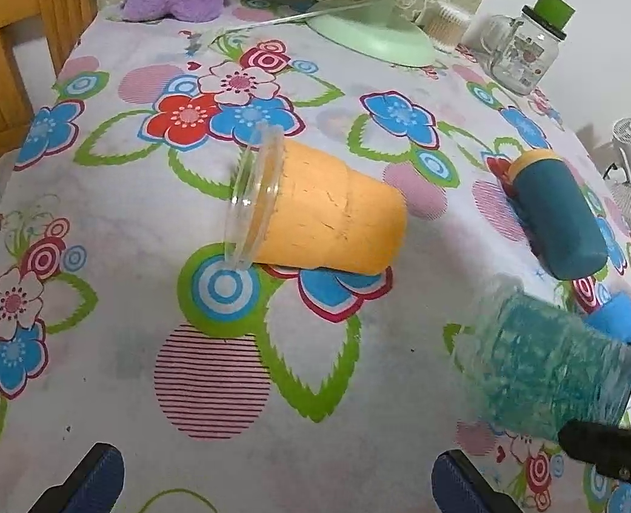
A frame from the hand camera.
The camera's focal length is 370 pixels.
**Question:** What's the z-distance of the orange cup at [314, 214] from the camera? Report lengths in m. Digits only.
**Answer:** 0.165

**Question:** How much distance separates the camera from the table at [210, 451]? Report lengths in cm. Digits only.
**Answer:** 15.0

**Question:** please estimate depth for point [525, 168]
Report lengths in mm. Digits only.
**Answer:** 287

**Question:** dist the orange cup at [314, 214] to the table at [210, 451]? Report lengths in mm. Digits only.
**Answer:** 119

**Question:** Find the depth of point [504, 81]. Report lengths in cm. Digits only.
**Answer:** 47.4

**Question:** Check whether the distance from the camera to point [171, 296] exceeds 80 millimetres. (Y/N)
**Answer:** Y

